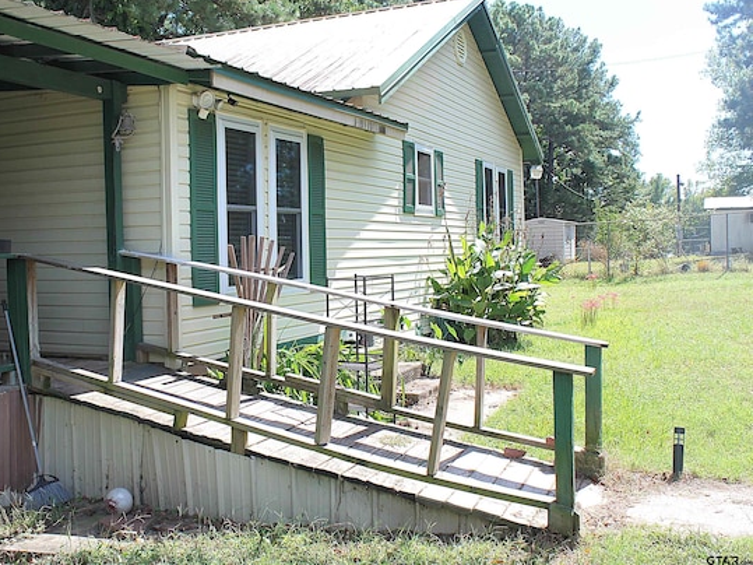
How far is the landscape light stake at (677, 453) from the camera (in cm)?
523.4
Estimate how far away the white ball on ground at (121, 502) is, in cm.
508.6
